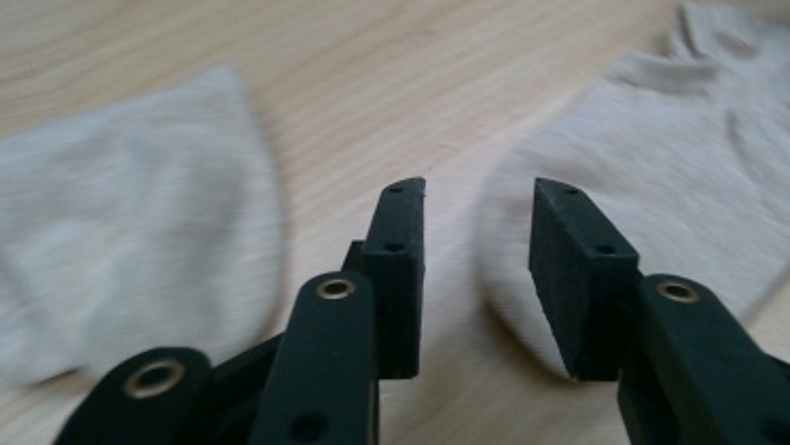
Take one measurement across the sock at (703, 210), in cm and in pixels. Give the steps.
True size ≈ 9.1 cm
Edge pixels: (595, 85), (770, 289)
Size in the image = sqrt((770 - 595)^2 + (289 - 85)^2) = 269 px
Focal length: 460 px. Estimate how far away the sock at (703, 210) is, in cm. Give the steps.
Distance from the camera = focal length * true size / size in the image = 460 * 9.1 / 269 = 15.6 cm
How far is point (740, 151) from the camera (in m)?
0.16
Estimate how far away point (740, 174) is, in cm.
15.4
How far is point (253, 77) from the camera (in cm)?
18.6
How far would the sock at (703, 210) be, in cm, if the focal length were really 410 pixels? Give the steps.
Distance from the camera = focal length * true size / size in the image = 410 * 9.1 / 269 = 13.9 cm
